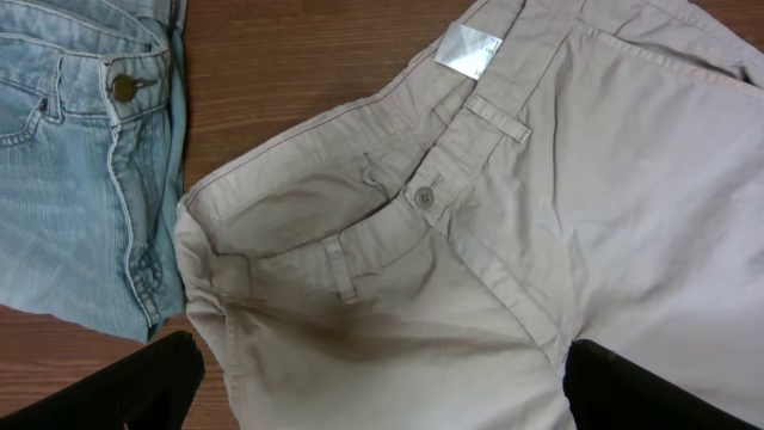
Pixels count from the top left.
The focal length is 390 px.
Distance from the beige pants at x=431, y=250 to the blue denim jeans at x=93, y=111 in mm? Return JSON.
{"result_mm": 260}
